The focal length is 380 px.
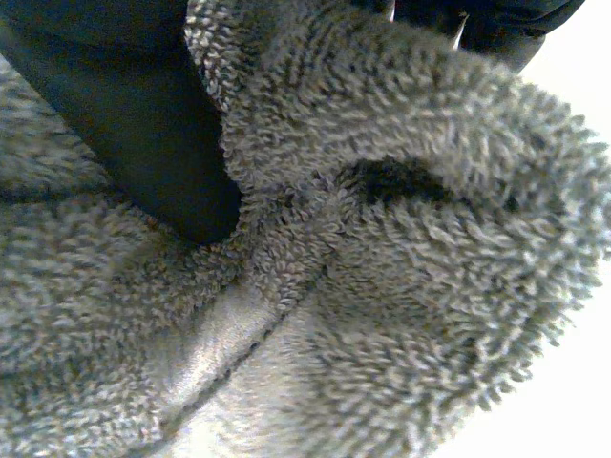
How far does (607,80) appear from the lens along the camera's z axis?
1.311ft
